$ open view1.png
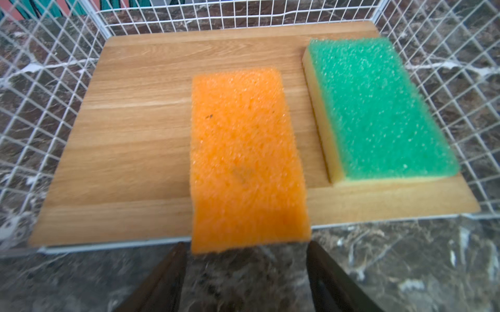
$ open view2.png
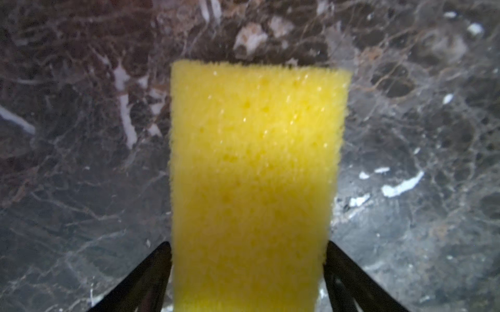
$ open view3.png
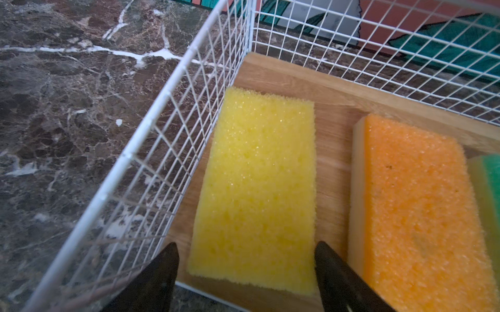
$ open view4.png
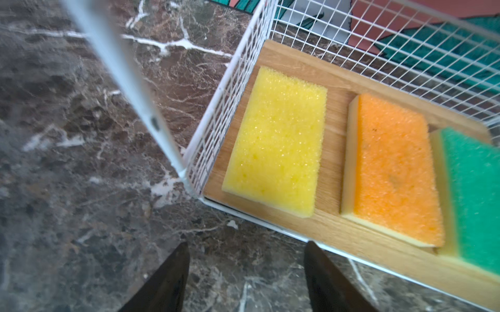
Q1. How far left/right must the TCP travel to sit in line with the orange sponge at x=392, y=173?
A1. Right by 12.8 cm.

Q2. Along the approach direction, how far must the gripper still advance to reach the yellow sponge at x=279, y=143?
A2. 7.2 cm.

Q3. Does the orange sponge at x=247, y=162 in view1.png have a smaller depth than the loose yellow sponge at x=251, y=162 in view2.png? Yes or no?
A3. No.

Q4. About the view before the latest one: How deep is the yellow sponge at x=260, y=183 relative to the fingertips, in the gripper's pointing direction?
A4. 3.1 cm.

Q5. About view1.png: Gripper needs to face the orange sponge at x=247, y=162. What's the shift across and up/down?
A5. Right by 0.3 cm / up by 3.3 cm.

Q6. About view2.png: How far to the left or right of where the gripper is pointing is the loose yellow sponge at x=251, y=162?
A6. Right by 0.4 cm.

